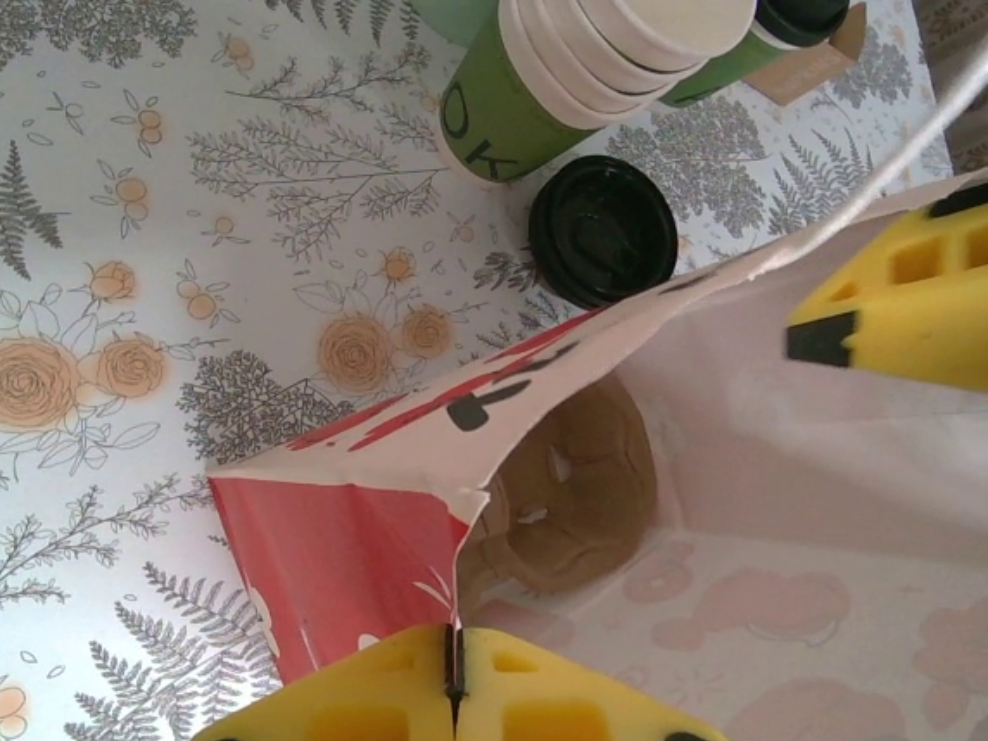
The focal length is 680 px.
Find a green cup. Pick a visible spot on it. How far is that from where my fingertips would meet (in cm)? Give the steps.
Where the fingertips would meet: at (454, 661), depth: about 9.4 cm
Green cup: at (510, 120), depth: about 31.8 cm
Ahead = object depth - fingertip depth = 31.8 - 9.4 = 22.4 cm
Right of the fingertips: about 3.1 cm
Down from the fingertips: about -17.5 cm
Total distance = sqrt(ahead^2 + right^2 + down^2) = sqrt(22.4^2 + 3.1^2 + (-17.5)^2) = 28.6 cm
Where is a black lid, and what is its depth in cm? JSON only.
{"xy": [601, 232], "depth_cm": 40.2}
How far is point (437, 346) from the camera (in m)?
0.367
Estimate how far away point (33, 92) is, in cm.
29.7
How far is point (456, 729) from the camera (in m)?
0.065
